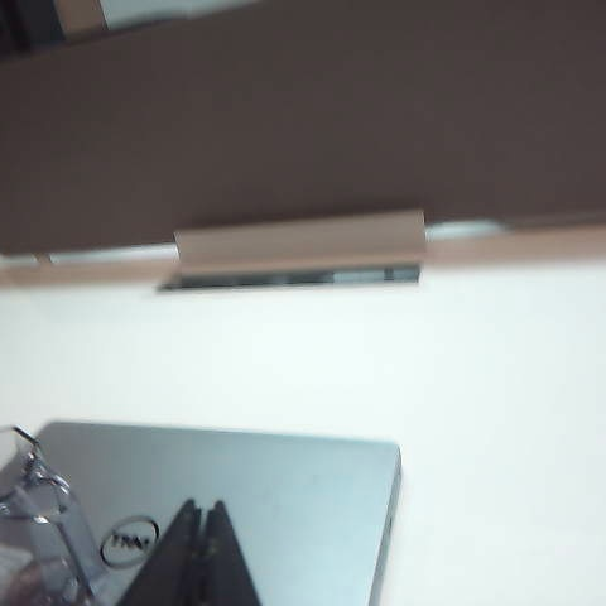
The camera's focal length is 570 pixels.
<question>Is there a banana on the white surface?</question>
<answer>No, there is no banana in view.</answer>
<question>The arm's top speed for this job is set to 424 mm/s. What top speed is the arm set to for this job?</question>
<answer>424 mm/s</answer>
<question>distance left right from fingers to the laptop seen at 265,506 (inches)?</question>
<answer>My estimate is 0.3 inches to the right.</answer>
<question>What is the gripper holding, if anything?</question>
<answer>The gripper does not appear to be holding anything.</answer>
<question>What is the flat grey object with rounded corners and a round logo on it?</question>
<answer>It is a closed laptop.</answer>
